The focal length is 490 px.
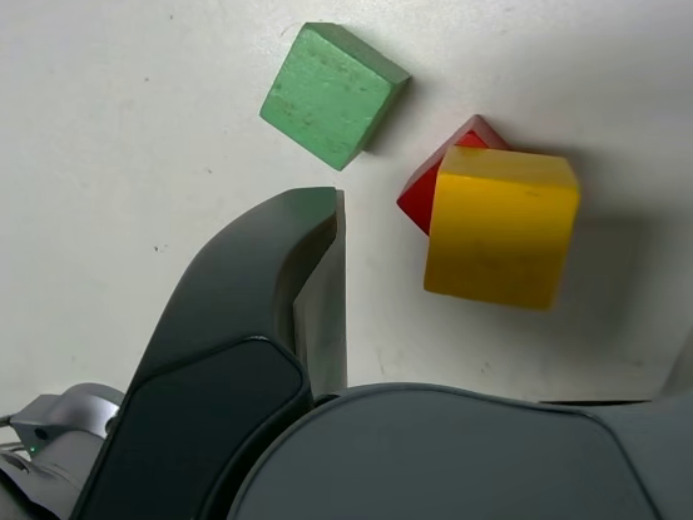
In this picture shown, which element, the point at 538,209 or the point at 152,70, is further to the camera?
the point at 152,70

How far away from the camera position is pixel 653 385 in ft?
0.79

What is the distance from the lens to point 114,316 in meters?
0.32

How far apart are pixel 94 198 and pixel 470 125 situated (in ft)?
0.72

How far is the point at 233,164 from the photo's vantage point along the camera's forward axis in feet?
0.81

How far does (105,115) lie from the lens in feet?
0.84

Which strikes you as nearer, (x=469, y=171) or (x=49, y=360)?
(x=469, y=171)

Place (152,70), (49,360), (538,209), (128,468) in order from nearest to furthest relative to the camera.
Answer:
(128,468)
(538,209)
(152,70)
(49,360)

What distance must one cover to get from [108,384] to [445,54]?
31.5cm

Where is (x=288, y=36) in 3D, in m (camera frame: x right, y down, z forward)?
(-0.026, -0.099, 0.214)

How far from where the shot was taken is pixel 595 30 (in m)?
0.18

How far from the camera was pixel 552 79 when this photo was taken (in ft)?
0.64

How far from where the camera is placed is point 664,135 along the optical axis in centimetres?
19.3

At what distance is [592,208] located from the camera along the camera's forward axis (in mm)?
212

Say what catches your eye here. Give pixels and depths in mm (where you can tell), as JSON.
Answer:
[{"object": "yellow cube", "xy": [500, 223], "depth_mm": 143}, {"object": "green cube", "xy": [331, 92], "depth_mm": 184}, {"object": "red cube", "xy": [431, 186]}]

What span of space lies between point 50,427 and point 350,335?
23.6cm

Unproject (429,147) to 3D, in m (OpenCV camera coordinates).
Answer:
(0.037, -0.050, 0.219)

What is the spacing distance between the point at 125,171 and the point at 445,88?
17.8cm
